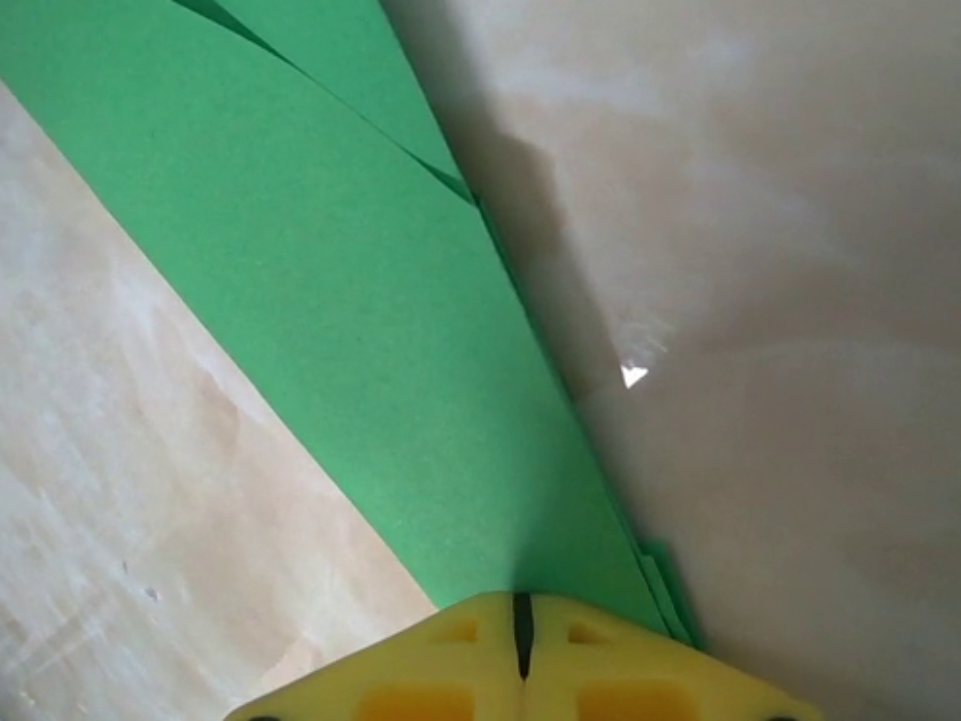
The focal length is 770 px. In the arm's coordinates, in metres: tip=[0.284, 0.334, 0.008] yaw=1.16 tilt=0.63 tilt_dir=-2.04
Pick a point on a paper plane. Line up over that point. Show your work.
Paper plane: pixel (350, 298)
Spot straight below the gripper: (537, 625)
Offset right in the picture ≈ -0.023 m
Offset up in the picture ≈ 0.039 m
Picture right, in the arm's axes = (cos(yaw), sin(yaw)) = (cos(1.16), sin(1.16)) = (0.399, 0.917)
Picture up, in the arm's axes = (-sin(yaw), cos(yaw)) = (-0.917, 0.399)
Move = offset right · picture right + offset up · picture up = -0.023 · (0.399, 0.917) + 0.039 · (-0.917, 0.399) = (-0.045, -0.006) m
New position = tip + move = (0.284, 0.334) + (-0.045, -0.006) = (0.239, 0.328) m
Distance to move = √((-0.045)² + (-0.006)²) = 0.045 m
Already lined up (within 0.02 m)? 0.045 ≥ 0.02, so no
